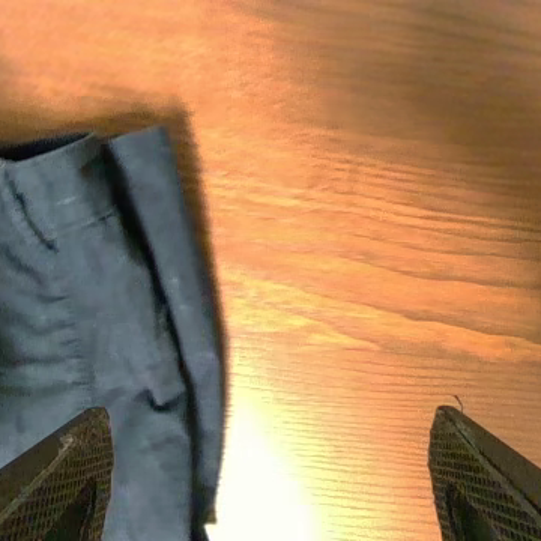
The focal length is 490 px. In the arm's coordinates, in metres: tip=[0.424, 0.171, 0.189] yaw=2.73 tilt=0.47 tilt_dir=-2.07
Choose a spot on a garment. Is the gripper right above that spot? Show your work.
Garment: pixel (5, 308)
Spot straight below the gripper: (254, 340)
Error right in the picture ≈ -0.139 m
Error up in the picture ≈ 0.018 m
Picture right, in the arm's axes = (cos(yaw), sin(yaw)) = (cos(2.73), sin(2.73)) = (-0.916, 0.400)
Picture up, in the arm's axes = (-sin(yaw), cos(yaw)) = (-0.400, -0.916)
Move = error right * picture right + error up * picture up = -0.139 * (-0.916, 0.400) + 0.018 * (-0.400, -0.916) = (0.120, -0.072) m
Target = tip + move = (0.424, 0.171) + (0.120, -0.072) = (0.544, 0.099) m
Distance to move = sqrt(0.120^2 + (-0.072)^2) = 0.140 m
Lined up (within 0.02 m)? 0.140 >= 0.02, so no
